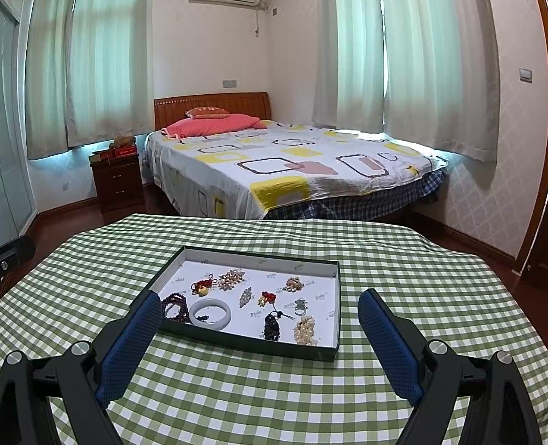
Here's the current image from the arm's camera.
Please report the distance between the lens and point <364, 80>. Answer in mm. No need to be exact.
1779 mm
how about the tray at pixel <329, 350>, is it farther than 200 mm from the camera
(yes/no)
Write null for anything that's not in the picture.
yes
Pick the farther one: the desk at pixel <260, 418> or point <150, 326>. Write null for anything that's not in the picture.
the desk at pixel <260, 418>
